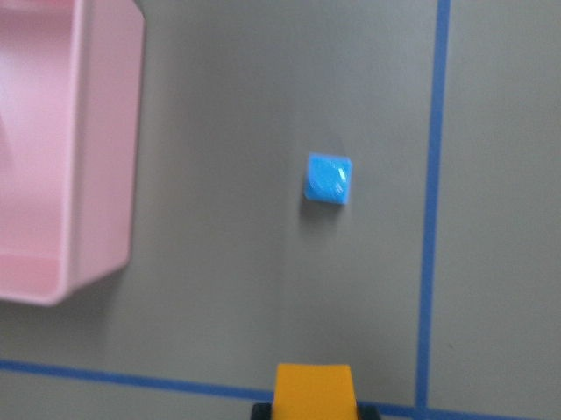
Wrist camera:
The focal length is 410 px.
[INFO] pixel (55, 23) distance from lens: 0.37 metres
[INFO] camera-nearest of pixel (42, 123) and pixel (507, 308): pixel (507, 308)
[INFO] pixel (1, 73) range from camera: 0.38 metres
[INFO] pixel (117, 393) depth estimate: 0.36 metres
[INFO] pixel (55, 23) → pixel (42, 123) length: 0.09 metres
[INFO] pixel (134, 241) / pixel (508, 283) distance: 0.31 metres
